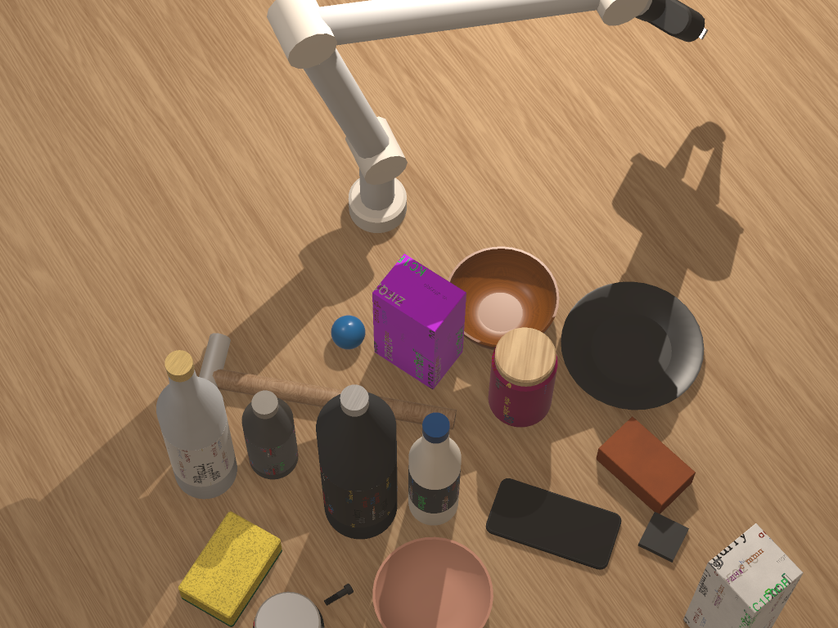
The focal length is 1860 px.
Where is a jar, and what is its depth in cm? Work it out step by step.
Position in the image: (522, 377)
Edges: (490, 373), (554, 381)
Size in pixels = √((554 − 490)² + (381 − 373)²) = 64 px
Physical size ≈ 7.5 cm
Depth = focal length × physical size / size in pixels = 1860 × 7.5 / 64 = 218.0 cm
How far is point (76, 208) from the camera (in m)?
2.415
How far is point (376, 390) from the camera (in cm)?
229.9
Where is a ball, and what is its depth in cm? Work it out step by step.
Position in the image: (348, 332)
Edges: (331, 332), (364, 332)
Size in pixels = 364 − 331 = 33 px
Physical size ≈ 4.0 cm
Depth = focal length × physical size / size in pixels = 1860 × 4.0 / 33 = 225.5 cm
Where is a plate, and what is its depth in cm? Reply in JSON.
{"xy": [632, 345], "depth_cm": 232.5}
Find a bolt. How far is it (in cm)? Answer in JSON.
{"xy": [340, 594], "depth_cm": 216.9}
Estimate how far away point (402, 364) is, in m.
2.296
